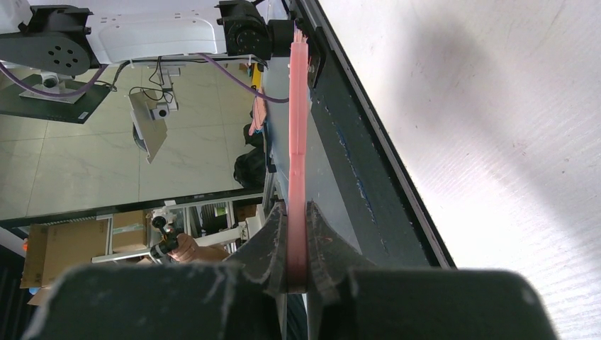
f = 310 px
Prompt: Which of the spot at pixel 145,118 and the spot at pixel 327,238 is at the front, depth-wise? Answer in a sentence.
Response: The spot at pixel 327,238 is nearer.

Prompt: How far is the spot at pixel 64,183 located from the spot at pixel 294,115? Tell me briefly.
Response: Best guess: 334.0 cm.

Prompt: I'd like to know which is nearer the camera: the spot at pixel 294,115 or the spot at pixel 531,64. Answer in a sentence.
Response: Pretty sure it's the spot at pixel 294,115.

